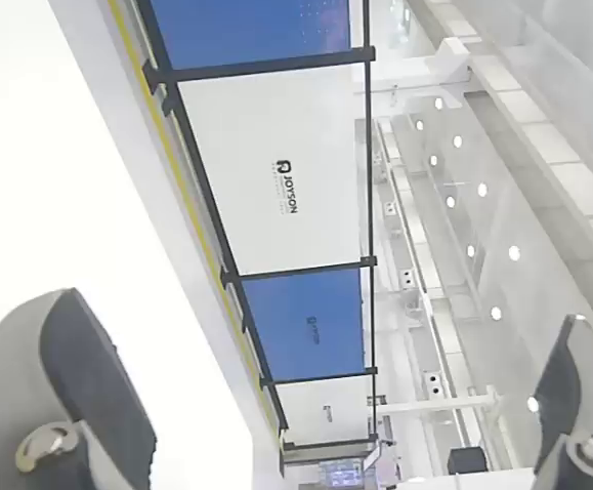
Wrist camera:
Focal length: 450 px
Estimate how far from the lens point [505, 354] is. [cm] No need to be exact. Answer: 495cm.
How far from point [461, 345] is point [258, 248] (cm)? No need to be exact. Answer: 383cm.
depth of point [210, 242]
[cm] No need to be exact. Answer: 226cm.
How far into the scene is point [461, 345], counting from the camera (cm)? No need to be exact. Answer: 524cm.
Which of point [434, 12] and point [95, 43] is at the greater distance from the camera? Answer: Point [434, 12].
